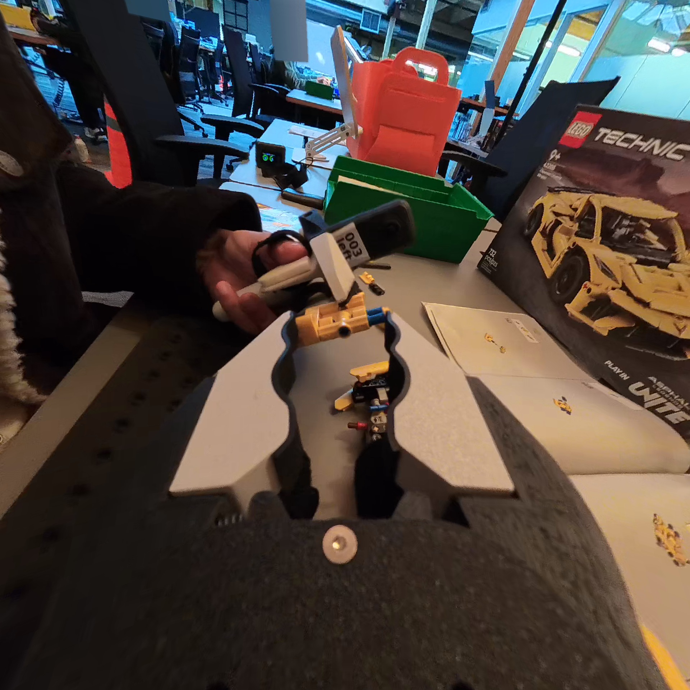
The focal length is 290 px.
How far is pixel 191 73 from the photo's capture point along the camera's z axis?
3.499m

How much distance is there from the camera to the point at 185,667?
38mm

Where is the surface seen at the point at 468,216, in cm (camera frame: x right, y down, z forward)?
(21.4, -22.2, 50.1)

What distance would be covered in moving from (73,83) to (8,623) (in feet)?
12.983

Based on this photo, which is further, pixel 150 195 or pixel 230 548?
pixel 150 195

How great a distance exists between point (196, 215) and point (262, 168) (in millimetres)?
555

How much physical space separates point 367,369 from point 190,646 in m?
0.231

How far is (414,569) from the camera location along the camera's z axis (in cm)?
4.7

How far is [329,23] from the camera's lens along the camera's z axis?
4.986m

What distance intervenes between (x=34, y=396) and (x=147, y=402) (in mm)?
79

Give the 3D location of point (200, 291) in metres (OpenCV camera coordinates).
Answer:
(-0.143, -0.053, 0.287)

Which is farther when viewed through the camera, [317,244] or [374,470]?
[374,470]

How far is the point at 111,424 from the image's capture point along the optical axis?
0.187 meters

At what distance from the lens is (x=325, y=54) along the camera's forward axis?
4.923 meters

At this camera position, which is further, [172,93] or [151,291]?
[172,93]

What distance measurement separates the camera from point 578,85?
102.5 centimetres

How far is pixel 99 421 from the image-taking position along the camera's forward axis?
0.186 meters

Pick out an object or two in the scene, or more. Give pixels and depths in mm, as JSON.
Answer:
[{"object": "box", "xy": [605, 239], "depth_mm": 378}, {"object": "booklet", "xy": [523, 358], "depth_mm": 379}]
